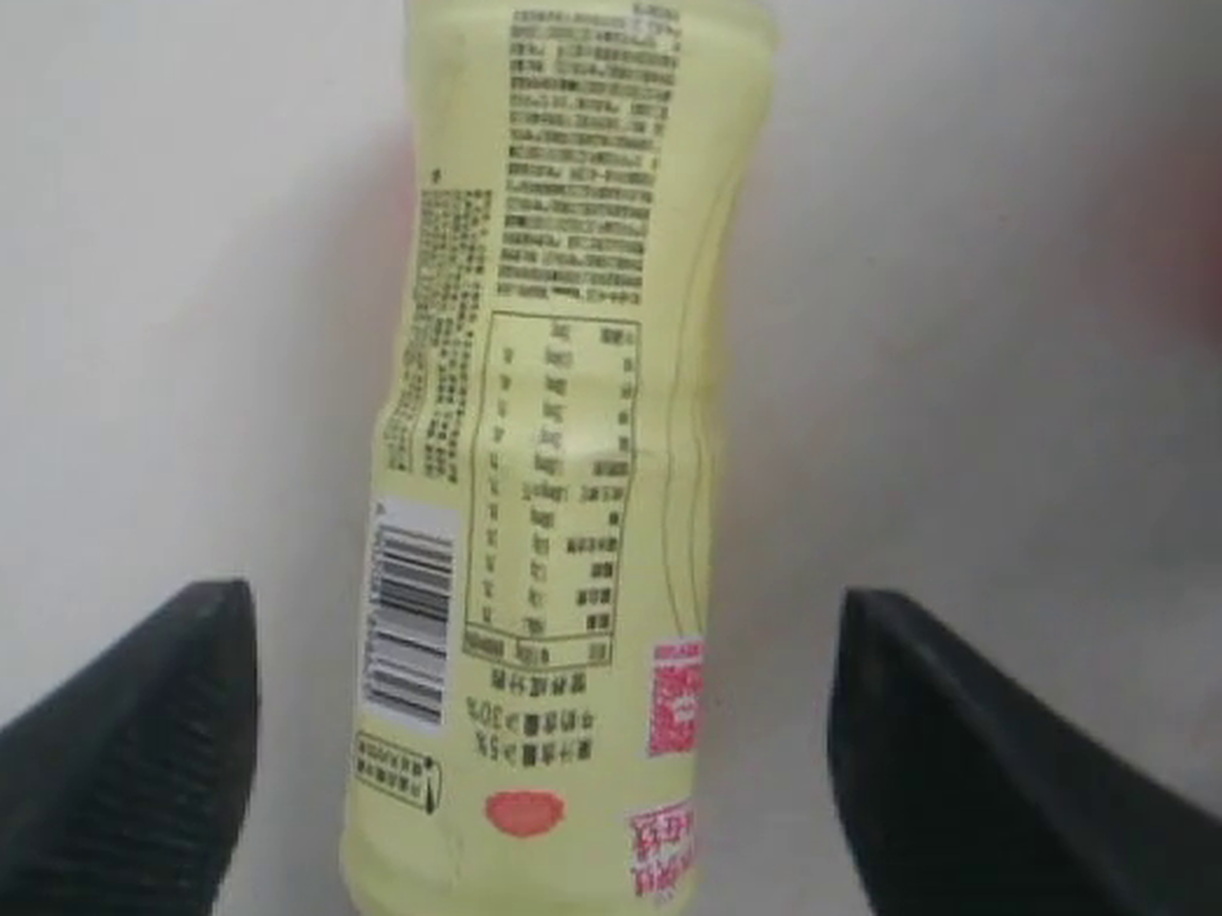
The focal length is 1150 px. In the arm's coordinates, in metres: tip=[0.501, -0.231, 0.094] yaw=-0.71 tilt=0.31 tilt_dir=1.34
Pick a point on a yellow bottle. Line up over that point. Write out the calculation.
Yellow bottle: pixel (550, 442)
Going straight down, the gripper lands at: (610, 539)
Error right in the image ≈ -0.009 m
Error up in the image ≈ 0.015 m
Image right, in the arm's axes = (cos(yaw), sin(yaw)) = (cos(-0.71), sin(-0.71)) = (0.758, -0.652)
Image up, in the arm's axes = (-sin(yaw), cos(yaw)) = (0.652, 0.758)
Move = error right × image right + error up × image up = -0.009 × (0.758, -0.652) + 0.015 × (0.652, 0.758) = (0.003, 0.017) m
Goal = tip + move = (0.501, -0.231) + (0.003, 0.017) = (0.504, -0.214) m
Length of the move = √(0.003² + 0.017²) = 0.017 m
Already lined up (within 0.02 m)? 0.017 < 0.02, so yes
